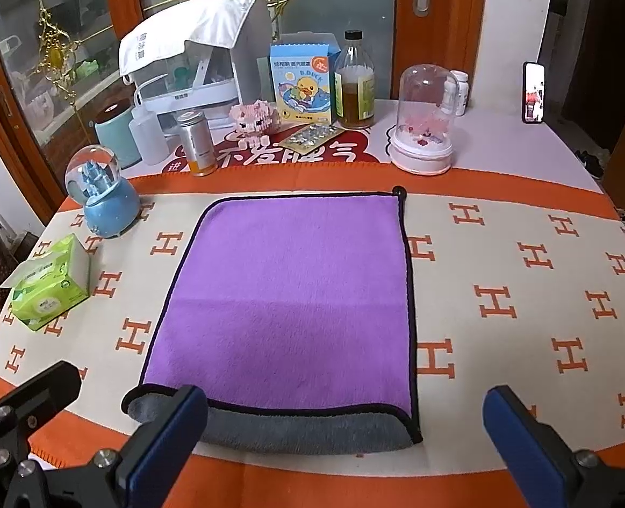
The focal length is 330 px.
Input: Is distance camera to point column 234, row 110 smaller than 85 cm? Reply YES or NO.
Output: YES.
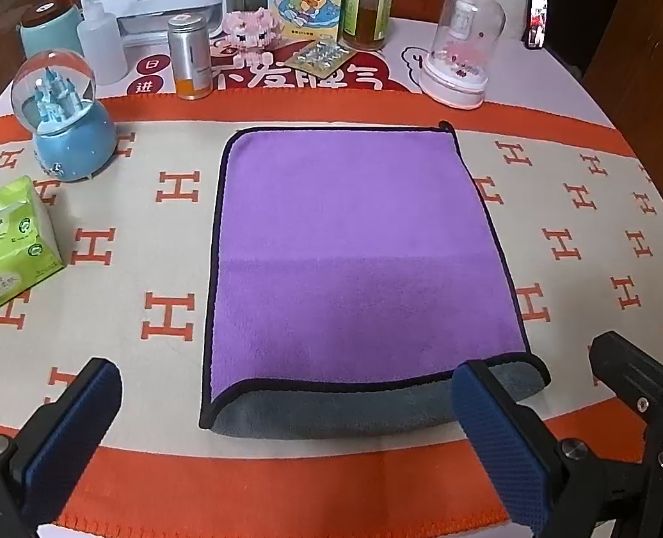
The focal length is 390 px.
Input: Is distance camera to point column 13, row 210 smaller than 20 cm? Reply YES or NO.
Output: NO.
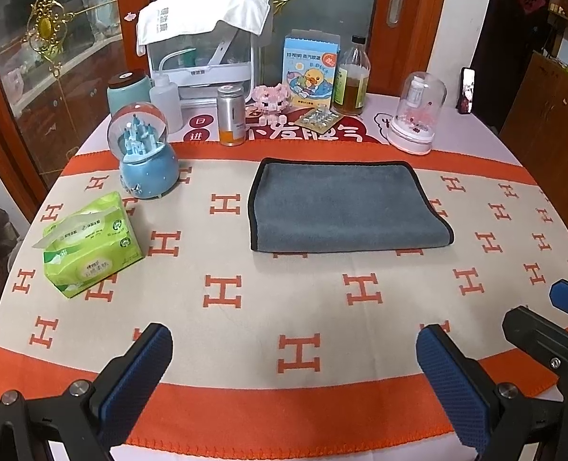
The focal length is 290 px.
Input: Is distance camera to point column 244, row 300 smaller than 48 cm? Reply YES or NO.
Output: YES.
